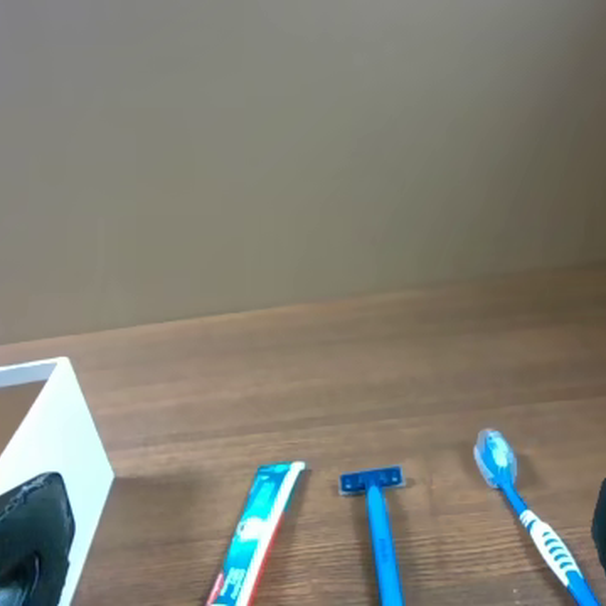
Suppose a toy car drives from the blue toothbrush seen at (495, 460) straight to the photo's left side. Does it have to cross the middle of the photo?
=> yes
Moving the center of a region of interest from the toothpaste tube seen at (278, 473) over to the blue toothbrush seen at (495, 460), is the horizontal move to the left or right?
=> right
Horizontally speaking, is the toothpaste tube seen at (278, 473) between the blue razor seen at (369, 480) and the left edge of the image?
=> yes
